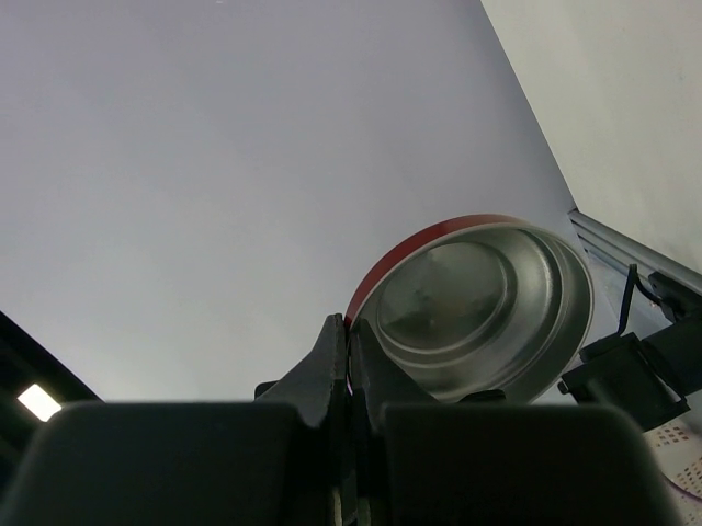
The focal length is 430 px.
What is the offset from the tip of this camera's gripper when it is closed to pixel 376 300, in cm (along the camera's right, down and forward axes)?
(0.9, -0.8, 0.2)

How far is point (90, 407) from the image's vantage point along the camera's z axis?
0.034 meters

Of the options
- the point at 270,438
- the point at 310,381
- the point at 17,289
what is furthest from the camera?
the point at 17,289

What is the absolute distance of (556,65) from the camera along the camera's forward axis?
43.8 cm

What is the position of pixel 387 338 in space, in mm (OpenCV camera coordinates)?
(12, 27, 165)

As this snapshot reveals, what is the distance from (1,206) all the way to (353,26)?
0.601m

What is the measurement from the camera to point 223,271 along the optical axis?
708 mm

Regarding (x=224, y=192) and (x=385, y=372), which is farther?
(x=224, y=192)

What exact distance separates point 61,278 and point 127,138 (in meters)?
0.273

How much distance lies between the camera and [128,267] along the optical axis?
70.5 cm

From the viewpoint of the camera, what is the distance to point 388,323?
0.536 ft

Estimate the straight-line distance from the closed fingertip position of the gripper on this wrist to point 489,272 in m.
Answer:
0.057

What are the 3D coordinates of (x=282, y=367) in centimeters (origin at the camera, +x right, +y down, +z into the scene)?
(-13.3, 18.2, 78.1)

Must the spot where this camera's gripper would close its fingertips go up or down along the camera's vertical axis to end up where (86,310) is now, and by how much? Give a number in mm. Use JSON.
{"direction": "down", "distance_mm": 55}

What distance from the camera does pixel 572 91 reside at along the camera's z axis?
439 mm

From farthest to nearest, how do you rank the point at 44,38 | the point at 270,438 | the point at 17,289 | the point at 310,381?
the point at 17,289 > the point at 44,38 > the point at 310,381 > the point at 270,438

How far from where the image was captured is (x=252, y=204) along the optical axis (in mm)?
667

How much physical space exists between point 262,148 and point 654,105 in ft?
1.586

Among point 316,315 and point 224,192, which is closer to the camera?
point 224,192

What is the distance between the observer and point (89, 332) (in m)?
0.752

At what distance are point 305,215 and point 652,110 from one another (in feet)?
1.525

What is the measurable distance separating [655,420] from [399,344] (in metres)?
0.352

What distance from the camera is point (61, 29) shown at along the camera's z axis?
0.576 metres

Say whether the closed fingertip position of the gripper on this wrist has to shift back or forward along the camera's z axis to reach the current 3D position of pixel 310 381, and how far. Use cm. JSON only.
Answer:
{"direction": "back", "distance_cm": 6.2}

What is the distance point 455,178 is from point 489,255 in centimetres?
52.2

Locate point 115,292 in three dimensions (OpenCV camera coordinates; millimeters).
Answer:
(-406, 41, 722)

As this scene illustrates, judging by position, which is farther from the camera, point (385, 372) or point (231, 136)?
point (231, 136)
